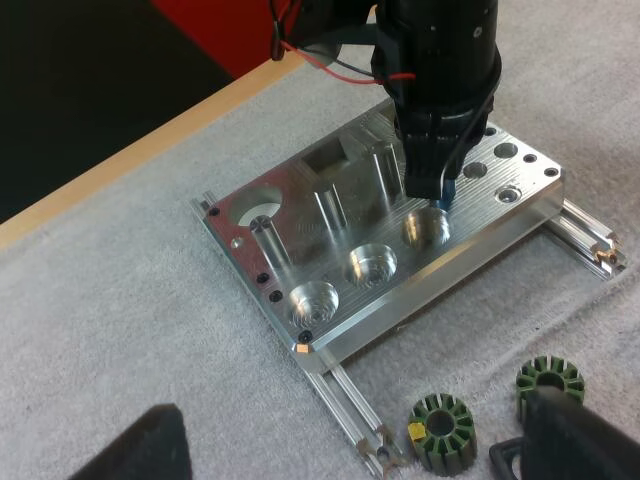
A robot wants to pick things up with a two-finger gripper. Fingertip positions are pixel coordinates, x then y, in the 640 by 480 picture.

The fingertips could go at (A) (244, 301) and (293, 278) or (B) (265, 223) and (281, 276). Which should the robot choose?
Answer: B

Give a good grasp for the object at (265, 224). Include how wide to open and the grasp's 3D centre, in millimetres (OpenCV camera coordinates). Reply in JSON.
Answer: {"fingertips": [[250, 260], [296, 237]], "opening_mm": 38, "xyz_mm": [-44, -1, 457]}

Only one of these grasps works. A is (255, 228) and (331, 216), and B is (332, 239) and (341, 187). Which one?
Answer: B

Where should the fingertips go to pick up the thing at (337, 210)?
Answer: [[309, 221], [355, 204]]

